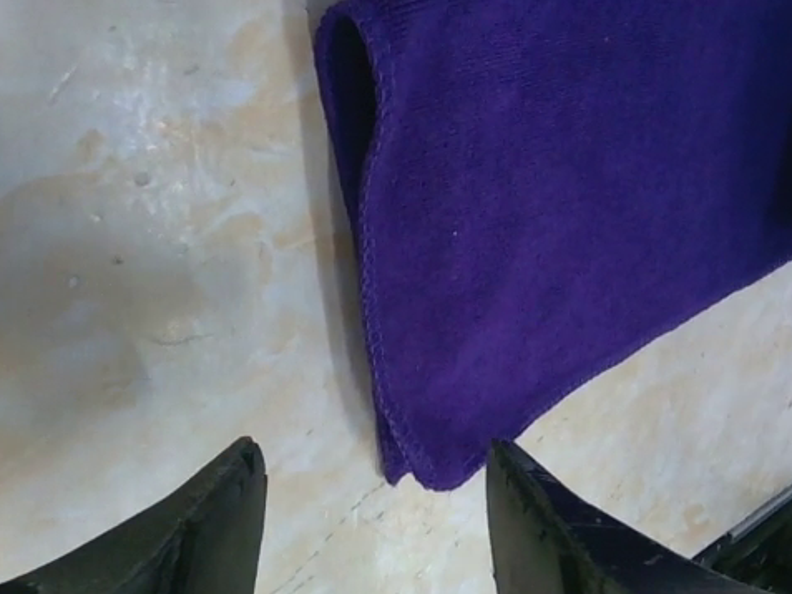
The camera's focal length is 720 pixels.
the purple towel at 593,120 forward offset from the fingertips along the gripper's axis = 109 mm
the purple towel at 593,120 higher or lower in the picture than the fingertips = Higher
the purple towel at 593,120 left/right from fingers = Right 64 mm
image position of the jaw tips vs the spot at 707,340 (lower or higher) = Lower
